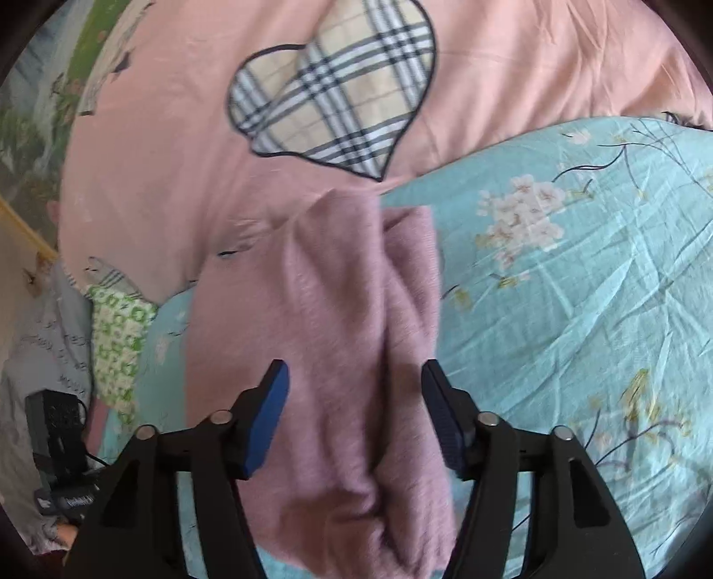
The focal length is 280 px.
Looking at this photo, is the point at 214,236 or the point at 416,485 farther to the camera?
the point at 214,236

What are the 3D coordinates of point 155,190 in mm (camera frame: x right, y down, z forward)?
(-233, -123, 241)

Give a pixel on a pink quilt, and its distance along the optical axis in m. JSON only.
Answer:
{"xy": [156, 147], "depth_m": 0.198}

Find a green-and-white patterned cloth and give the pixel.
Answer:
(118, 343)

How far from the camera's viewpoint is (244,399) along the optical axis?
0.275 ft

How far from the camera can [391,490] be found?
113mm

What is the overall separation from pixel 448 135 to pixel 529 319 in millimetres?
170

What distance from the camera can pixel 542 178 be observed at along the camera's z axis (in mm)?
154

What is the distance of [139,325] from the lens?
0.477 meters

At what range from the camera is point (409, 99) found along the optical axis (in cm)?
18.1

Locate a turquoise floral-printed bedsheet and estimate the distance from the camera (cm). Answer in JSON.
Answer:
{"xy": [579, 321], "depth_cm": 11.5}

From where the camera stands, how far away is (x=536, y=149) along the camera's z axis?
164 millimetres

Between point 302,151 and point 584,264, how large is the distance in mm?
247

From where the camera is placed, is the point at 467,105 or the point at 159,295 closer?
the point at 467,105

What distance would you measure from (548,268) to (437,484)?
139 mm

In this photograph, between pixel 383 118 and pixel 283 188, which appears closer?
pixel 383 118

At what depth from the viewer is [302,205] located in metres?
0.278

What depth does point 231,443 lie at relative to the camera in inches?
2.54

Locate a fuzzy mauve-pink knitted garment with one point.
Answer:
(321, 334)

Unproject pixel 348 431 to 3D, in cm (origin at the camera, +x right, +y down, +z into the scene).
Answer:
(-0.3, 7.3, 13.2)

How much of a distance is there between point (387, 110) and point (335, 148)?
6.0 cm
